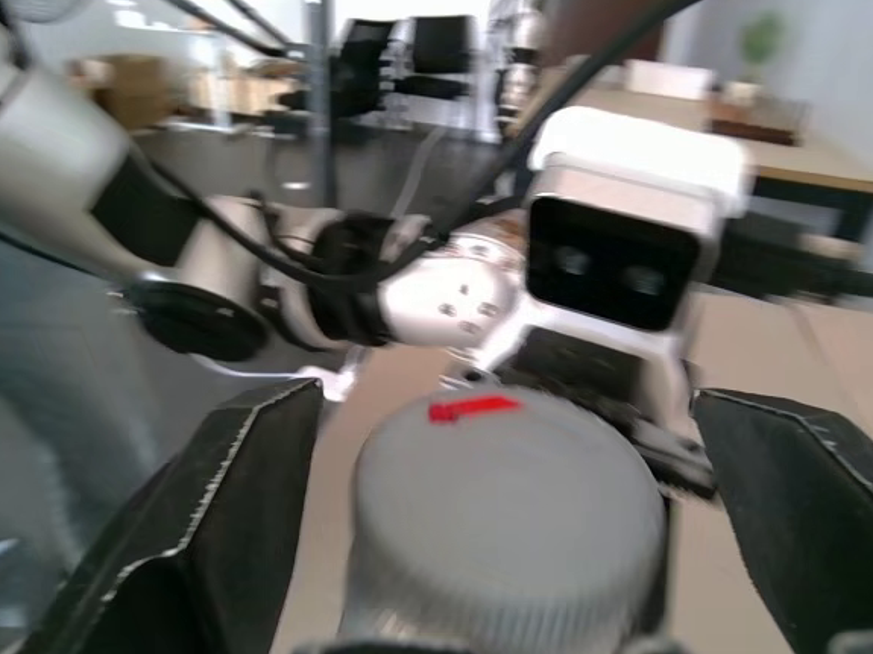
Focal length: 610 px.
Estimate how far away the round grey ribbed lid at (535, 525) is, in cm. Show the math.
Real size ≈ 4.4 cm
Edges: (357, 470), (656, 563)
Size in pixels = sqrt((656 - 357)^2 + (563 - 470)^2) = 313 px
Distance = focal length * real size / size in pixels = 610 * 4.4 / 313 = 8.6 cm
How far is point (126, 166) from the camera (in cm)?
25.9
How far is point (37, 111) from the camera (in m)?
0.235
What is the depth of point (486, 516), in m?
0.080
